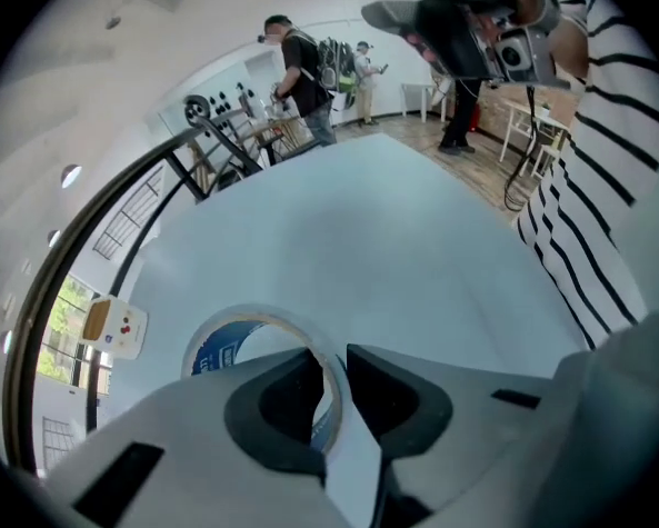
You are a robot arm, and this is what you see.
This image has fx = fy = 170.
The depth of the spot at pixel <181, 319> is 0.210 m.
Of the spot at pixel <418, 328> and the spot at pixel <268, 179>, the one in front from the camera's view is the spot at pixel <418, 328>.
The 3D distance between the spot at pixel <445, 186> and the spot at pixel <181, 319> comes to 0.465 m.
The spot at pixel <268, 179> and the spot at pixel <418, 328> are 0.431 m apart.
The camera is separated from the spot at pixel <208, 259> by 0.270 m.
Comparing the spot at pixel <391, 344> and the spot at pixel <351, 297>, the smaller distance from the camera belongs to the spot at pixel <391, 344>.
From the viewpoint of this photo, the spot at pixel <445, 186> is 0.220 m away.
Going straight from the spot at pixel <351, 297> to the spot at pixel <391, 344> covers 0.059 m.
